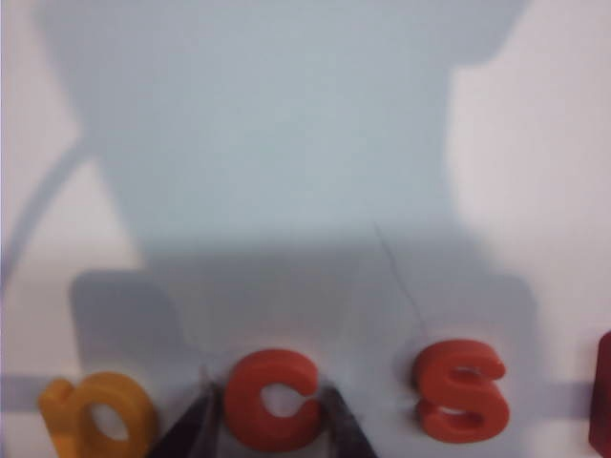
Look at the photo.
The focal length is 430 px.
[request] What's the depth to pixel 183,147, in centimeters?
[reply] It's 8.6 centimeters away.
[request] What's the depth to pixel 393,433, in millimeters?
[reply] The camera is 104 millimeters from pixel 393,433.
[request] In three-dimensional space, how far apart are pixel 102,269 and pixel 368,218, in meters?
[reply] Roughly 0.058 meters in a straight line.
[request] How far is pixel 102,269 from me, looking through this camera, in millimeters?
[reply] I'd estimate 94 millimeters.
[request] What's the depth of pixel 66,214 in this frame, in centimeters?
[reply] Roughly 9.0 centimeters from the viewpoint.
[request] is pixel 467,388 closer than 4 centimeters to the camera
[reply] no
